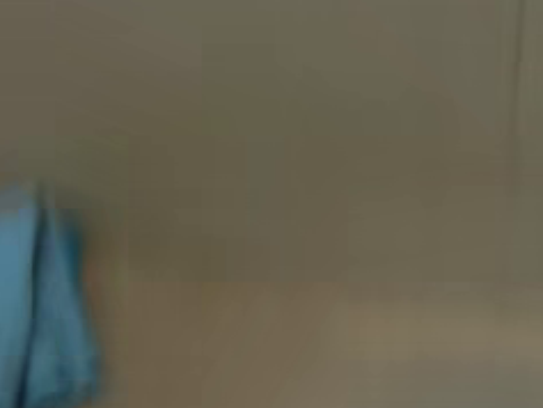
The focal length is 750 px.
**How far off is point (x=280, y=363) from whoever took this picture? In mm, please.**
740 mm

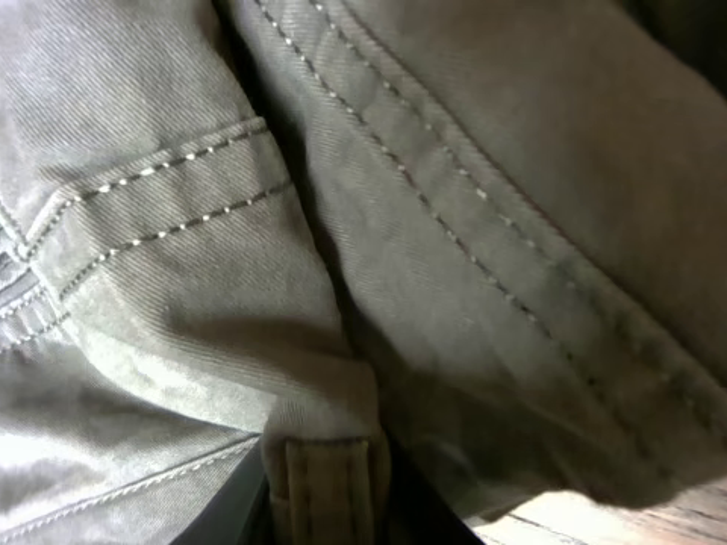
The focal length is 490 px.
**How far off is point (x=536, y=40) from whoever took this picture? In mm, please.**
76 mm

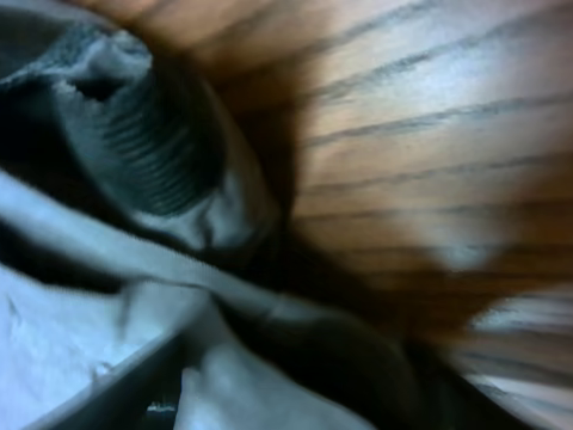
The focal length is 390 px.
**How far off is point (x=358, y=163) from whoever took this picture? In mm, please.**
79 mm

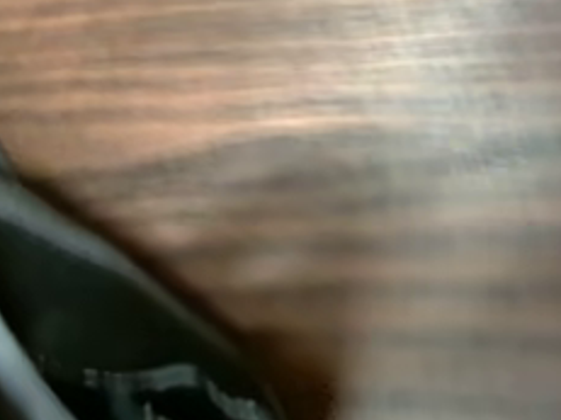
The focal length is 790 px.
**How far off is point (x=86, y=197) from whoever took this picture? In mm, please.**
158 mm

